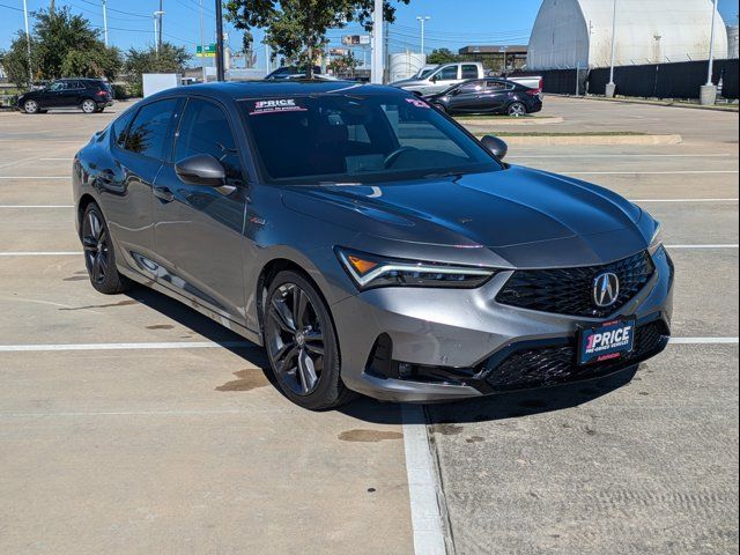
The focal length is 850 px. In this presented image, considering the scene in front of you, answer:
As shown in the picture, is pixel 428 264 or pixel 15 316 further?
pixel 15 316

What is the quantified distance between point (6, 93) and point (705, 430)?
61.9 meters

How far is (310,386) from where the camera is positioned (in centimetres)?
438

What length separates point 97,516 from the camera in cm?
340

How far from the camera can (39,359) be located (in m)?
5.37

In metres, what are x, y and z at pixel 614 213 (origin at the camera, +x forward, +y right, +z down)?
(4.47, 1.28, -0.34)

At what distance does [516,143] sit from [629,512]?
1775 centimetres

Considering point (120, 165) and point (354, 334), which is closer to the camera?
point (354, 334)

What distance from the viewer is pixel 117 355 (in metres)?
5.44

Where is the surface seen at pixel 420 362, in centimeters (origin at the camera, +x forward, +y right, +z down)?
(378, 22, 38)

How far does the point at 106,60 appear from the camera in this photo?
5491 cm

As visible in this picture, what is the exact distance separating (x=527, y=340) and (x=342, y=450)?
1.01m

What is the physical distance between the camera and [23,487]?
3.65 metres

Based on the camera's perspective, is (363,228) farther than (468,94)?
No

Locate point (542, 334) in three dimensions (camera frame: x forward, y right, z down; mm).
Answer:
(3773, 764, 253)

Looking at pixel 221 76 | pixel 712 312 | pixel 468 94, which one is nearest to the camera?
pixel 712 312

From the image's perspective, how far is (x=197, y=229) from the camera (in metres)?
5.15

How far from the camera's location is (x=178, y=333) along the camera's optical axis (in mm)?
5898

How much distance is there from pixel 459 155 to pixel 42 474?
10.2 feet

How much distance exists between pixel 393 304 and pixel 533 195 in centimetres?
128

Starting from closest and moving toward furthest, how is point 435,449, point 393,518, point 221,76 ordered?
1. point 393,518
2. point 435,449
3. point 221,76

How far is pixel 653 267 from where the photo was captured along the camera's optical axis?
14.2ft

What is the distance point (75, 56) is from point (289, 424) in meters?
52.7
